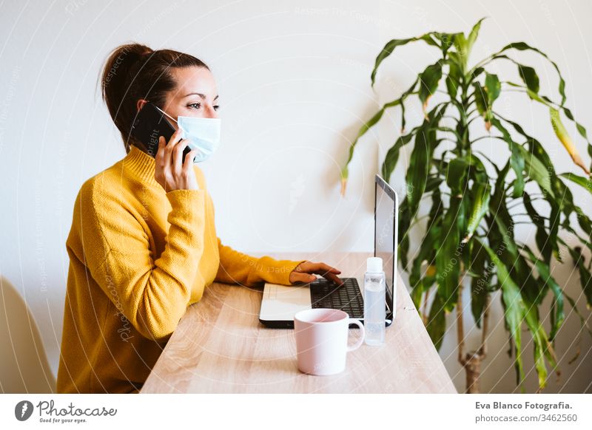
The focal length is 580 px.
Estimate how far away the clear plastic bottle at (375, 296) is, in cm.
92.6
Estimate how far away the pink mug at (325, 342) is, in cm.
80.5
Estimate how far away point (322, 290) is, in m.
1.109
